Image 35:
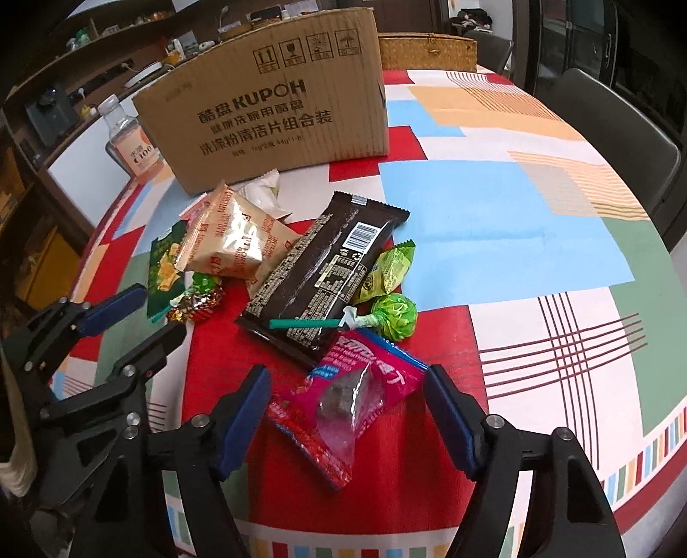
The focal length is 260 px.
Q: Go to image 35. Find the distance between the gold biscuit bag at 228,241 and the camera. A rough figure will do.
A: Approx. 0.15 metres.
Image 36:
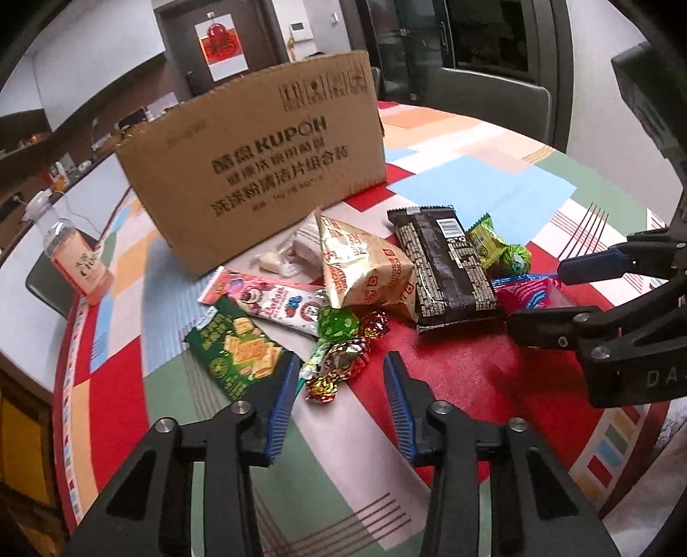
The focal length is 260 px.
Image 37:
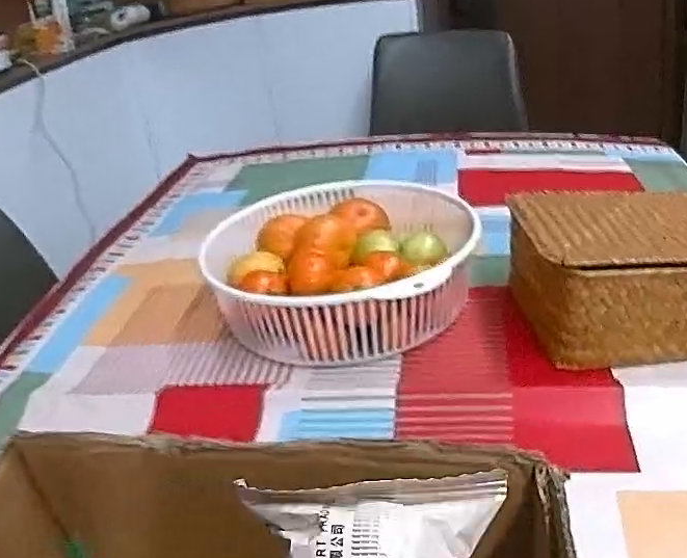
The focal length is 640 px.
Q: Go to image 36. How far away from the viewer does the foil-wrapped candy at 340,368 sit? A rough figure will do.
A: Approx. 0.14 metres.
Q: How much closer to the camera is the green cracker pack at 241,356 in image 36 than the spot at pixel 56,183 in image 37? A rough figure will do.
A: 1.37 metres.
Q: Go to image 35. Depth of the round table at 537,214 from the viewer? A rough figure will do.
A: Approx. 0.17 metres.
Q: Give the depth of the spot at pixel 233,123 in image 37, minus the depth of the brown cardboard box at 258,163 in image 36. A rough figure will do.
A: 1.80 metres.
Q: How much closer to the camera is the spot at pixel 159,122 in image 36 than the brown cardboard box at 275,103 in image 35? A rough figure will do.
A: 0.05 metres.
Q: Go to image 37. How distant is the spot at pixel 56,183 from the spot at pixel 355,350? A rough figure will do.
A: Approx. 1.29 metres.
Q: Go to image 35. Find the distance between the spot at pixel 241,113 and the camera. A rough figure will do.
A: Approx. 0.18 metres.
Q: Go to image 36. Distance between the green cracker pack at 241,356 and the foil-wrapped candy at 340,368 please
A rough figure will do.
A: Approx. 0.07 metres.
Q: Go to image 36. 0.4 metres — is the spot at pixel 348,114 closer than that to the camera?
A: Yes.
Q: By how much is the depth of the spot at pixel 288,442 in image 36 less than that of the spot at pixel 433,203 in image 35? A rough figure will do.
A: 0.07 metres.
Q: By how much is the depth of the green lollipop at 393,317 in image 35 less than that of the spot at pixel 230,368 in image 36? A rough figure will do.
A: 0.02 metres.
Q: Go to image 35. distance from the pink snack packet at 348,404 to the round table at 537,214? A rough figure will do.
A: Approx. 0.21 metres.
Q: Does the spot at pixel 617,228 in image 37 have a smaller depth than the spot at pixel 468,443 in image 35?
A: No.
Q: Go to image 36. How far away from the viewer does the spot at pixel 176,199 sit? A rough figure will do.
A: Approx. 0.17 metres.
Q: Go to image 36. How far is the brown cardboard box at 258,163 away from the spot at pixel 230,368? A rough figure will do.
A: Approx. 0.16 metres.
